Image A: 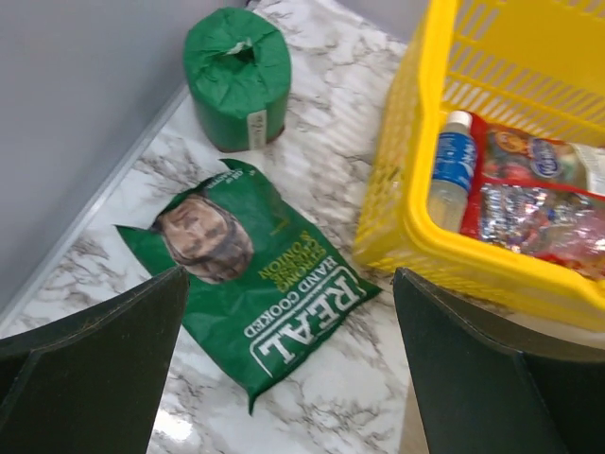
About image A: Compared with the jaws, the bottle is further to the right in the image.
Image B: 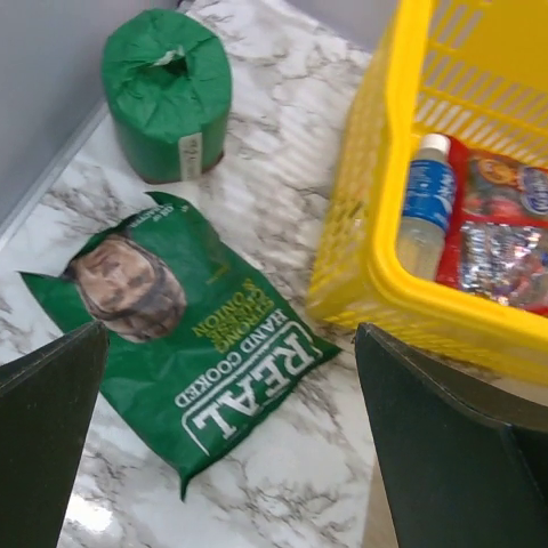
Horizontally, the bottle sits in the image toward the right.
